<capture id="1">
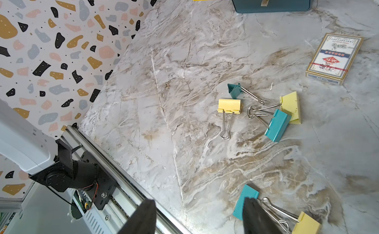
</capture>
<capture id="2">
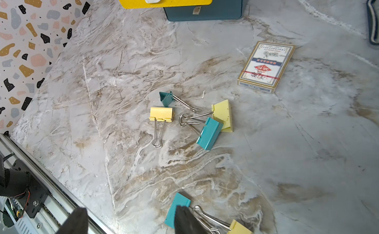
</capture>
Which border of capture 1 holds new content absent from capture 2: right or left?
left
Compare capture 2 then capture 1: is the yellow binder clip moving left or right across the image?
right
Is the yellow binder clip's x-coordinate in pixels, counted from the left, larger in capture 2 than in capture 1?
no
